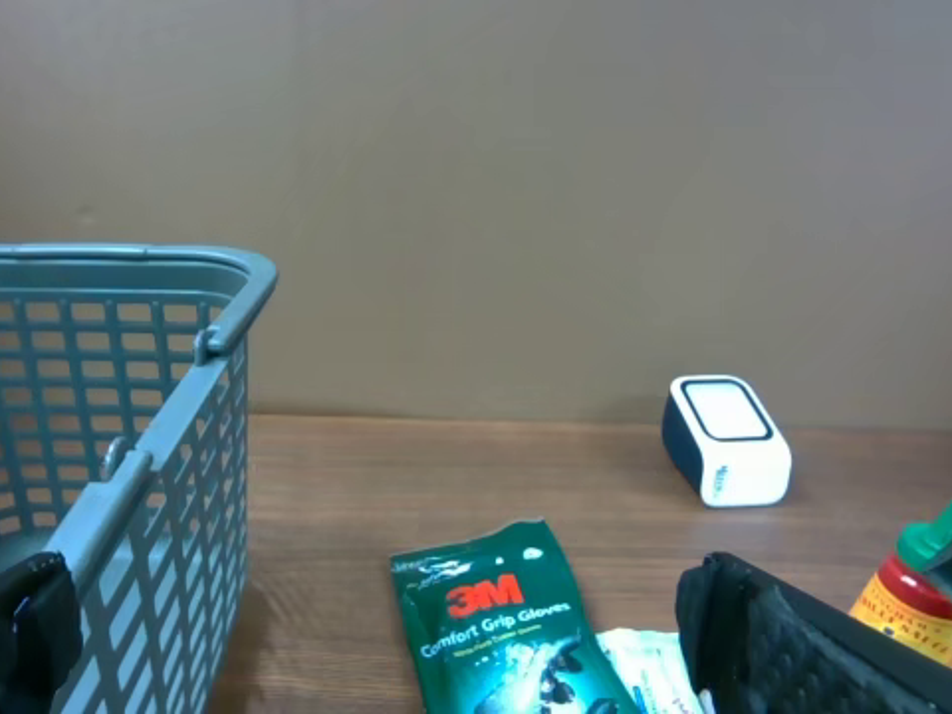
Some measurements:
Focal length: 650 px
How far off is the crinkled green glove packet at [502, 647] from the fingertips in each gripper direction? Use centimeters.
right by 7.9, down by 30.2, forward by 23.9
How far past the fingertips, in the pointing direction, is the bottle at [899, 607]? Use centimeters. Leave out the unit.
18.0
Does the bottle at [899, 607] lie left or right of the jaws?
right
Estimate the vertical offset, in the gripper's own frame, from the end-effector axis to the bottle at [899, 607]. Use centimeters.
down by 20.1
